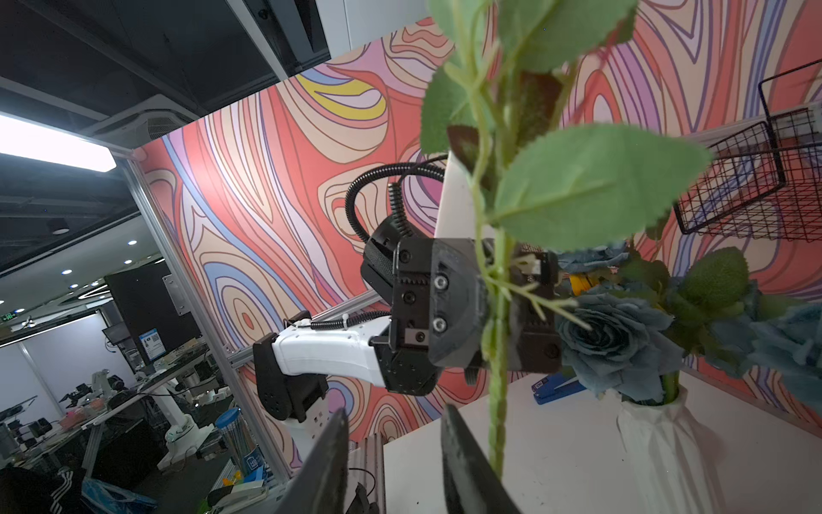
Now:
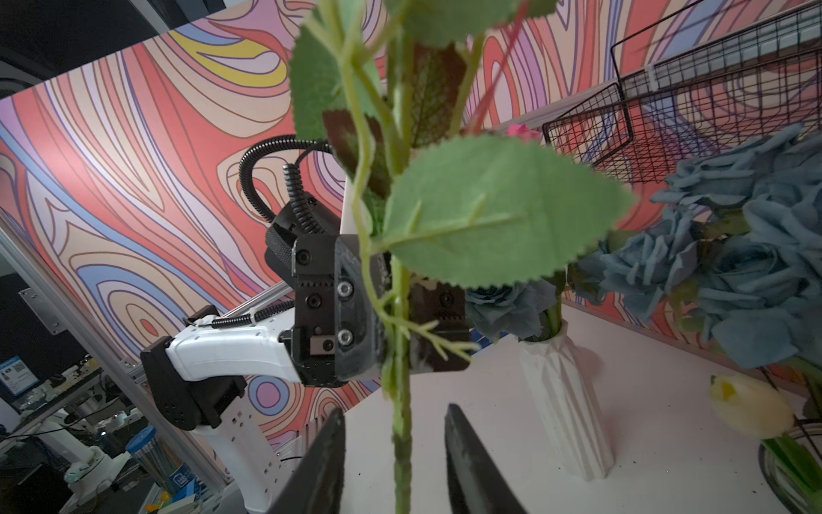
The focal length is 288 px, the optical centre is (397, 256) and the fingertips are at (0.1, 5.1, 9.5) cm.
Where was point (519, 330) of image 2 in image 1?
[631, 390]
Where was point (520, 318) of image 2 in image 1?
[634, 376]
